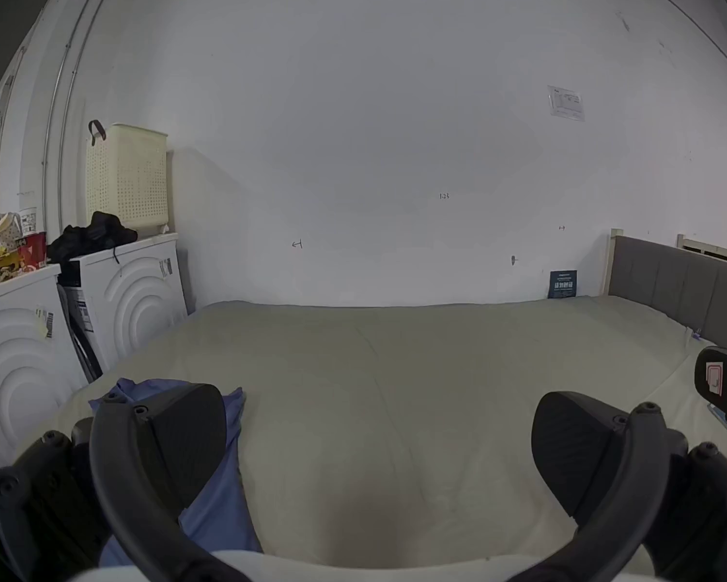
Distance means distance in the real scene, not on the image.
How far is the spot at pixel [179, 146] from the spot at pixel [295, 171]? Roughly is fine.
27 inches
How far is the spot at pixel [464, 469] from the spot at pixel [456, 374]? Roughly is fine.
11 inches
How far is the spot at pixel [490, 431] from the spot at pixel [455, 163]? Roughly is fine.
40 inches
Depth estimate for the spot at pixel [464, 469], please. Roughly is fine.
15 inches
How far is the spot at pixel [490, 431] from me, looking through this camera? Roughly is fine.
18 inches
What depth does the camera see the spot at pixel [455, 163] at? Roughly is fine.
40 inches
